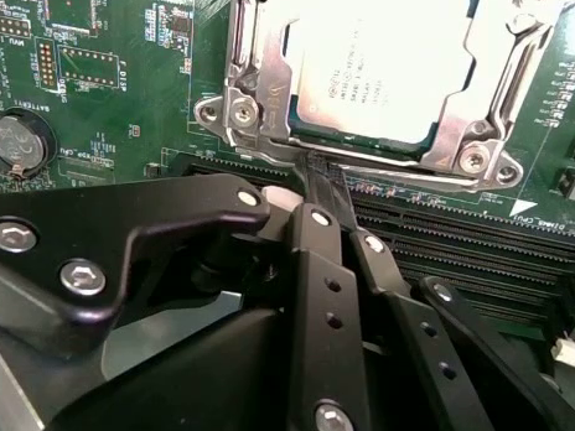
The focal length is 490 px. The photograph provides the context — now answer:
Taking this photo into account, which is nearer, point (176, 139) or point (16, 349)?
point (16, 349)

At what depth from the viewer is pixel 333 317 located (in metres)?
0.084

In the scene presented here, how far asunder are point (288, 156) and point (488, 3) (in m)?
0.069

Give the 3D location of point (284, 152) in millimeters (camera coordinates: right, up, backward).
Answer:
(-1, 20, -155)

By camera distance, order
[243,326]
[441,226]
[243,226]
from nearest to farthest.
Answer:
[243,326]
[243,226]
[441,226]

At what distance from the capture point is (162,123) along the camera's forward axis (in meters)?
0.160

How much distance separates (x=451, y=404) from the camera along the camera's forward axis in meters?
0.077

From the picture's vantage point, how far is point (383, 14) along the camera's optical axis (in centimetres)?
12.5

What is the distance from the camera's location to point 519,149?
146mm

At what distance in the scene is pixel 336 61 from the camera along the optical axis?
0.133 metres

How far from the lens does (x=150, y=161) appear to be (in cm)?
16.8

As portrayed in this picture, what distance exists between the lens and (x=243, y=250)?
110mm

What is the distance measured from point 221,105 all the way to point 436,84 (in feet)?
0.211

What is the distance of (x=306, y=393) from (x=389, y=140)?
0.321ft

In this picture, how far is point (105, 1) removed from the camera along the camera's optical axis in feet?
0.467

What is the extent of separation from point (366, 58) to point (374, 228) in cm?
5.8

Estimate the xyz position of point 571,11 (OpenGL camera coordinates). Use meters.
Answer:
(0.072, 0.052, -0.124)

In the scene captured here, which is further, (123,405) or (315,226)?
(315,226)

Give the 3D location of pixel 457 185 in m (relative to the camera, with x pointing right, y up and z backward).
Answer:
(0.053, 0.009, -0.152)

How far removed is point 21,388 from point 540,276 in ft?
0.511

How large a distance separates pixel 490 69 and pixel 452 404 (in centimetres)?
9.1

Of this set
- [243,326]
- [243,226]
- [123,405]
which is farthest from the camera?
[243,226]

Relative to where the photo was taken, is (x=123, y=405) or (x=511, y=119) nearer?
(x=123, y=405)
